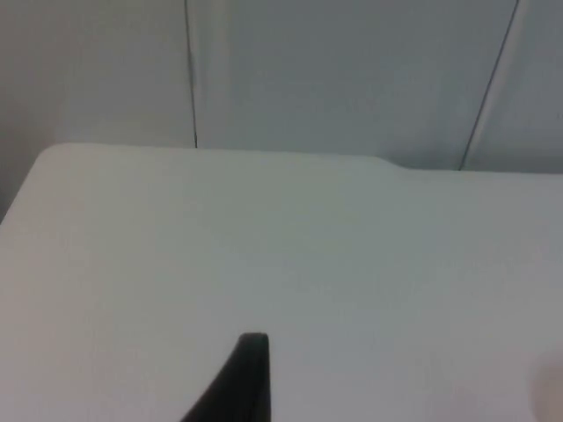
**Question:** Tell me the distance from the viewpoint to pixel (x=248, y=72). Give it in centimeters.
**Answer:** 68.8 centimeters from the camera.

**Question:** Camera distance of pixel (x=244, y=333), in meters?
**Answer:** Approximately 0.546 meters.

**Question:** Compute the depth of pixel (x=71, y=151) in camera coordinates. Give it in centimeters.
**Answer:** About 75.4 centimeters.

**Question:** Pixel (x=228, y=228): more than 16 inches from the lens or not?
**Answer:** Yes

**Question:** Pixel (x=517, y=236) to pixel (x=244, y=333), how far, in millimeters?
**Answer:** Roughly 374 millimeters.

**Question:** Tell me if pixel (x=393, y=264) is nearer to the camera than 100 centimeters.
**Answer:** Yes

